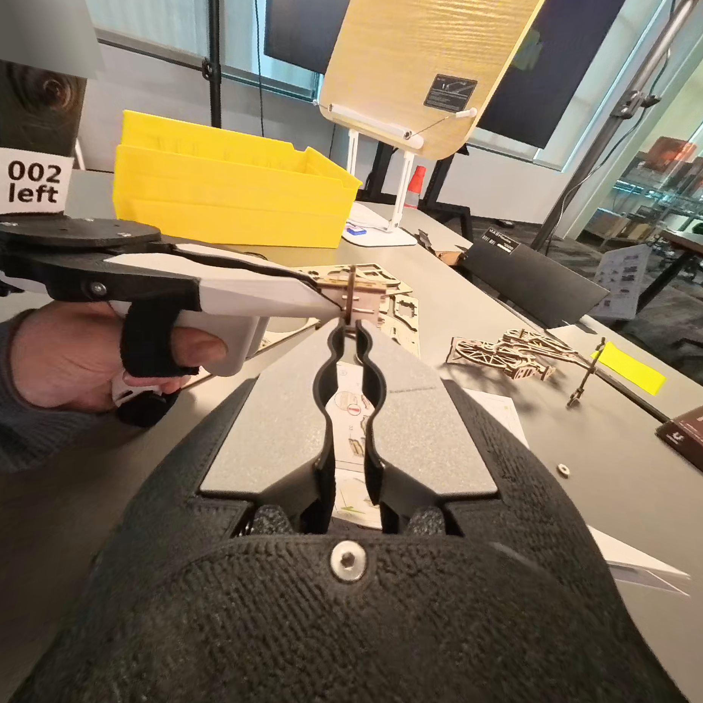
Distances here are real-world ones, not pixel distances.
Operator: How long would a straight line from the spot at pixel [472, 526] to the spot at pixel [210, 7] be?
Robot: 105.6 centimetres
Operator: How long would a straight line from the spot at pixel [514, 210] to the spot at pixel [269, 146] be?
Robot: 475.9 centimetres
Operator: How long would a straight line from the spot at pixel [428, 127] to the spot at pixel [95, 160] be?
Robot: 265.7 centimetres
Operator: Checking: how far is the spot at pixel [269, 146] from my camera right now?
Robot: 51.9 centimetres
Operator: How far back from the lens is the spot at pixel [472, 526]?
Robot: 5.9 centimetres
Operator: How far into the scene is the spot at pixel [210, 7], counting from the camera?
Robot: 66.8 centimetres
